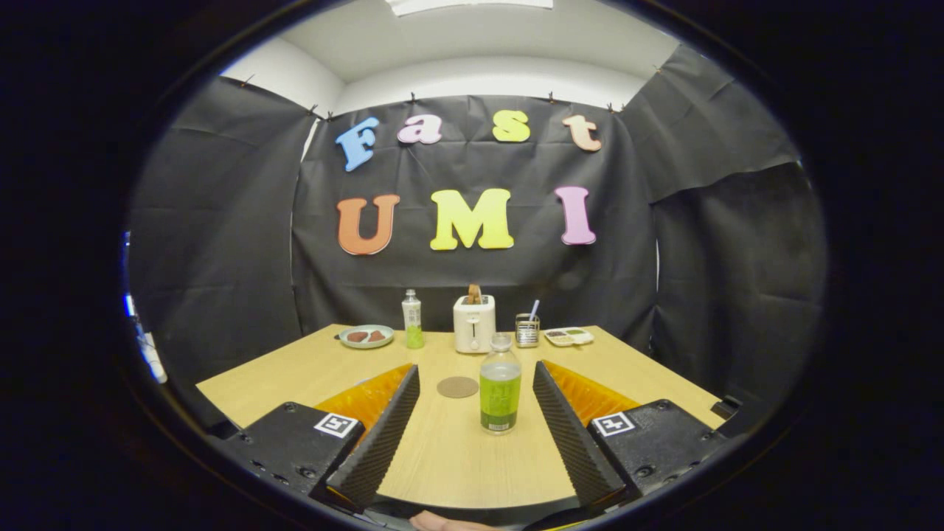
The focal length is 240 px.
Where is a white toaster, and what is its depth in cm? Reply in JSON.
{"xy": [474, 323], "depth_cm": 66.8}
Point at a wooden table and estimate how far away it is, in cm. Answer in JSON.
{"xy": [295, 376], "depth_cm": 38.9}
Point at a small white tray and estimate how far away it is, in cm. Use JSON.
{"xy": [568, 336], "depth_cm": 71.2}
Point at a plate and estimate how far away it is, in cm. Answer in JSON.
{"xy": [366, 336], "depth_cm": 74.6}
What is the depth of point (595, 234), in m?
0.967
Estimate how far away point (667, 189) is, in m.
0.785
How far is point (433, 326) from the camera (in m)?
0.949
